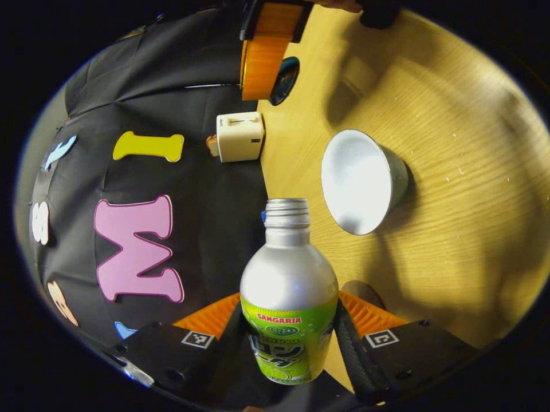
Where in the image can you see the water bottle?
[290,297]

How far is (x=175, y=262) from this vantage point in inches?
17.66

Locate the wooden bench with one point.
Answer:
[467, 171]

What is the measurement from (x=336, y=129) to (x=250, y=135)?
410 mm

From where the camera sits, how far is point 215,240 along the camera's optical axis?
1.742 feet

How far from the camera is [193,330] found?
71 mm

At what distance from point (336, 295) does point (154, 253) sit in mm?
517

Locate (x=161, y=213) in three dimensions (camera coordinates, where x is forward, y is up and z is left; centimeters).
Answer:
(49.2, -2.4, 35.3)

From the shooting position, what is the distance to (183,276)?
43.6 cm

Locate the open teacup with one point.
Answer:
[361,182]

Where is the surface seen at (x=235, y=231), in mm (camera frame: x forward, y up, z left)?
(567, -91, 127)

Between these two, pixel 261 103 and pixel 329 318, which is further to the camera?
pixel 261 103

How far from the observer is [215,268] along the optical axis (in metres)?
0.487

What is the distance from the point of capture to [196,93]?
1.824 feet

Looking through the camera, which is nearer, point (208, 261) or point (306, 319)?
point (306, 319)

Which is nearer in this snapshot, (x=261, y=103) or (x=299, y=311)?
(x=299, y=311)

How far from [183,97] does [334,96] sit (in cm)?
64.4

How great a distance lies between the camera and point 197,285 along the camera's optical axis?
0.439 m

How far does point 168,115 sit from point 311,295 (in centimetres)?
78.2

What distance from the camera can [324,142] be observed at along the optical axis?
0.910 ft
